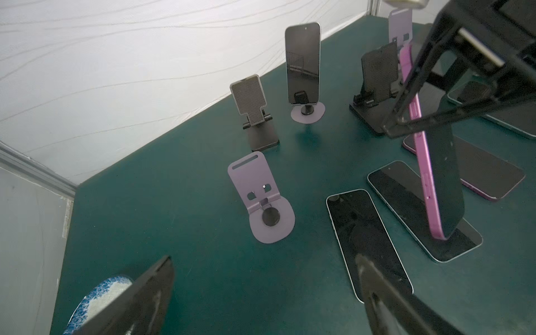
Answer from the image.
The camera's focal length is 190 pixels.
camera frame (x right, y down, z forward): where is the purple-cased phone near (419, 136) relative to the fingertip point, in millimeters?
[121, -68, 51]

